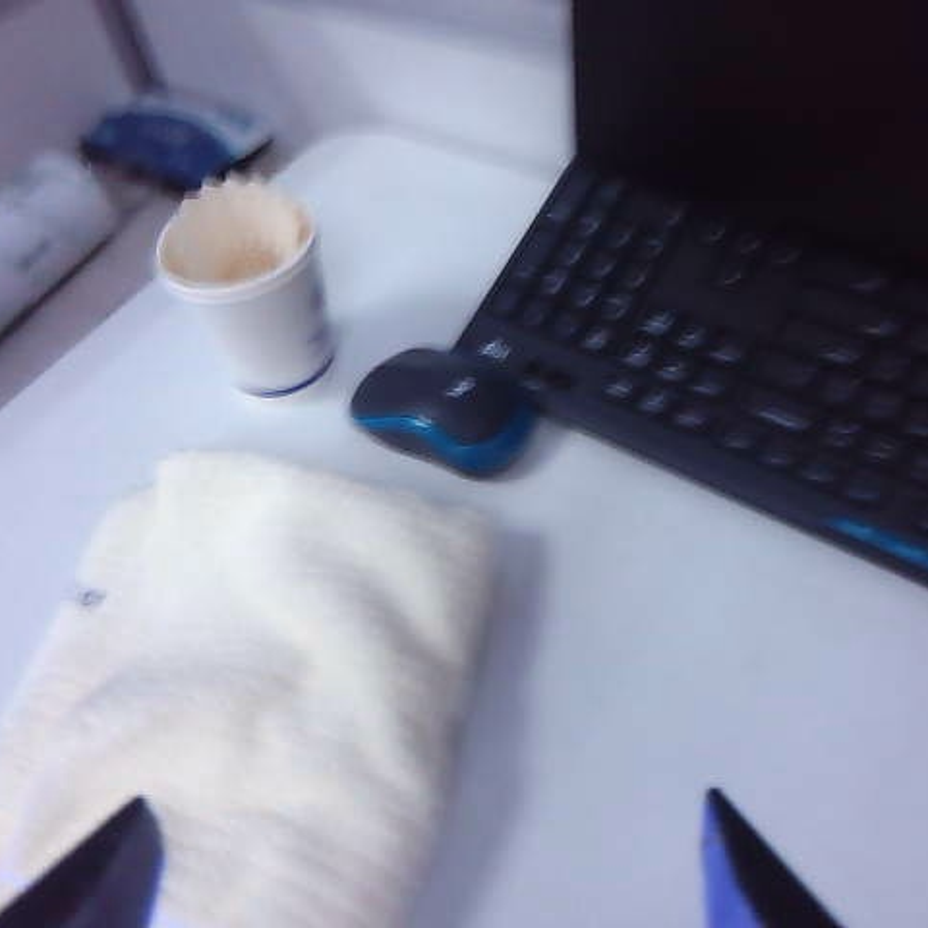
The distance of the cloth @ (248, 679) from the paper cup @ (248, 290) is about 17.1 centimeters.
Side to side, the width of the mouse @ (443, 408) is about 5.5 centimeters.
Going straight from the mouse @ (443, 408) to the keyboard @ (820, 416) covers 17.2 centimeters.
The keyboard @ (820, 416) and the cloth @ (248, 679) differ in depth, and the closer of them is the cloth.
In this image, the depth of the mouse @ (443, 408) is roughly 40.9 centimeters.
